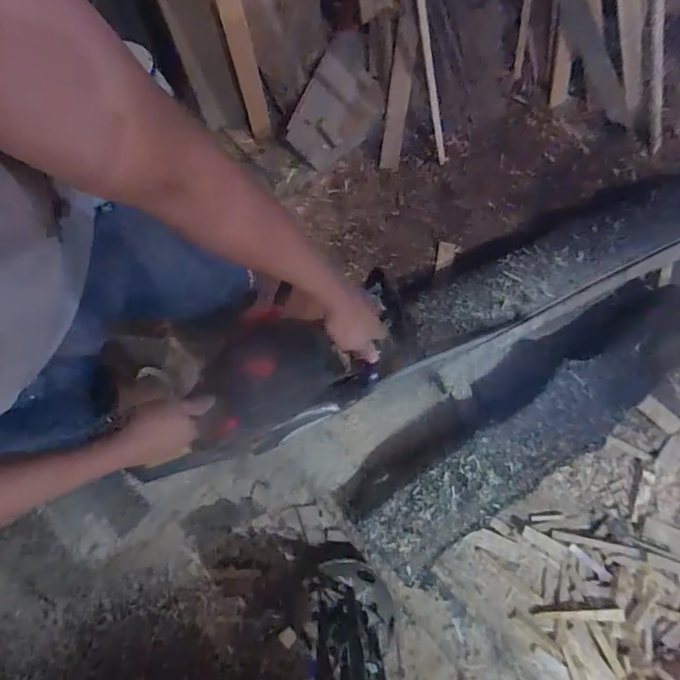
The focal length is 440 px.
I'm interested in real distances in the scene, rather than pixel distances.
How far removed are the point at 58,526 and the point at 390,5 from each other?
174.8 centimetres

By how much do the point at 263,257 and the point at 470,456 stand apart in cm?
74.9

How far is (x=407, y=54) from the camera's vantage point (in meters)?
1.128

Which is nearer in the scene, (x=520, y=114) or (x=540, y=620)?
(x=540, y=620)

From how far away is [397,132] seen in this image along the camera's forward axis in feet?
4.024

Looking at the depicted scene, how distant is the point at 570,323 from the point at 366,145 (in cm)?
73.9

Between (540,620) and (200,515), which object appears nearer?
(540,620)

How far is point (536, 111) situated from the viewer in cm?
125.9

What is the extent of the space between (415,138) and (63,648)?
1924 mm

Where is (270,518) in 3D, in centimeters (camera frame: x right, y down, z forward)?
(-25.0, 63.3, 157.1)

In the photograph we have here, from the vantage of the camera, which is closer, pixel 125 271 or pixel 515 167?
pixel 125 271

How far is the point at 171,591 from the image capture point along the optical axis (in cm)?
155.0

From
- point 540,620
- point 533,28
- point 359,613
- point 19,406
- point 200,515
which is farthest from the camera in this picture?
point 200,515

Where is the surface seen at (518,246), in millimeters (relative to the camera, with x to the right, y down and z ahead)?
(458, -241, 1147)

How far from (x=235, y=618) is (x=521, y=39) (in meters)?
2.005

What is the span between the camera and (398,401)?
1180 millimetres

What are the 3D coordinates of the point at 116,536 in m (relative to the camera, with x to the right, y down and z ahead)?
(-0.667, 0.584, 1.304)

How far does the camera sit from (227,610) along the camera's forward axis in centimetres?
155.4

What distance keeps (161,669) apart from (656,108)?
7.463ft

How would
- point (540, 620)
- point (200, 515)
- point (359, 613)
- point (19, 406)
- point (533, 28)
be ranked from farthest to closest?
point (200, 515)
point (359, 613)
point (533, 28)
point (540, 620)
point (19, 406)

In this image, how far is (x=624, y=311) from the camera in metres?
1.139

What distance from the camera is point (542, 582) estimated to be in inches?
42.13

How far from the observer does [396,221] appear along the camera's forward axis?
1.247 meters
